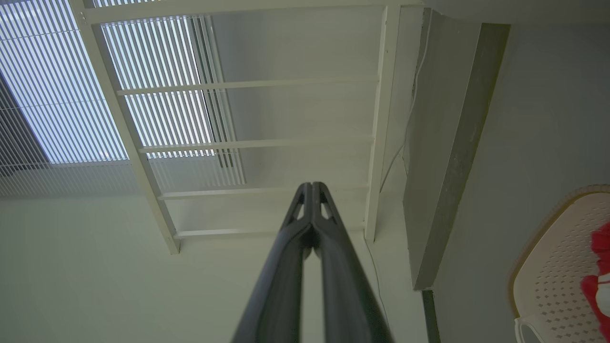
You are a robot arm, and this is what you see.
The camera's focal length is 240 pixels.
* **the spot at 83,257 camera depth:** 101.6 cm.
* **the spot at 523,198 distance from lens:** 51.0 cm.
* **the spot at 83,257 to the spot at 472,106 dist:** 161.8 cm.
* **lens-to-spot at 191,48 distance:** 77.0 cm.
* **measured depth of the spot at 386,196:** 105.9 cm.
* **the spot at 94,262 to the spot at 523,198 dist:** 157.6 cm.
* **front-most of the spot at 472,106, the spot at 255,128:** The spot at 472,106.
